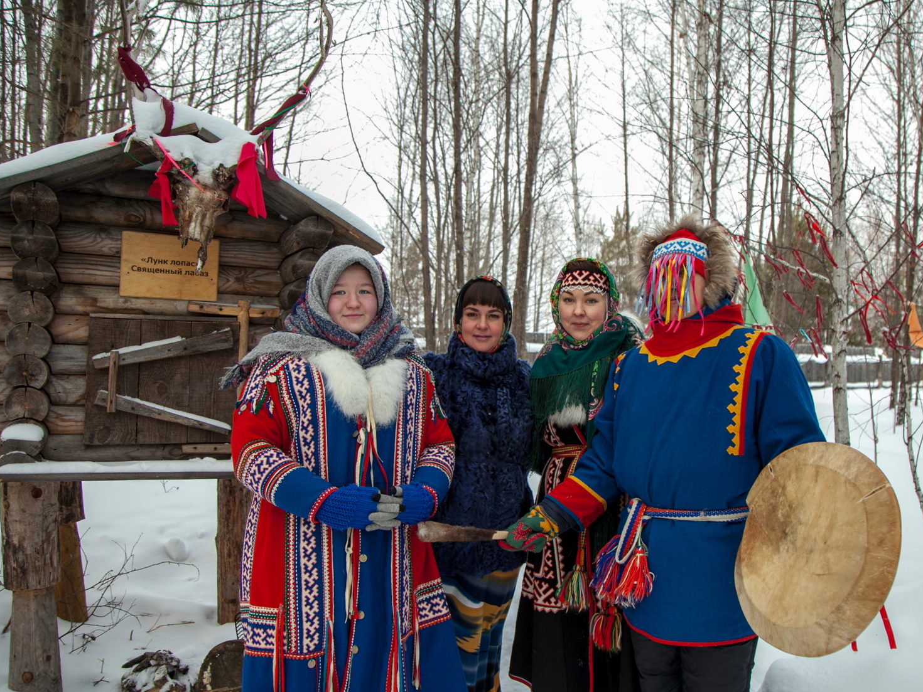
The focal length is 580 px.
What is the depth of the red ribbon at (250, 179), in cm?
262.5
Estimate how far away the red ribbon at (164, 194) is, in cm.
255.7
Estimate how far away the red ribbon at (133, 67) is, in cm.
250.8
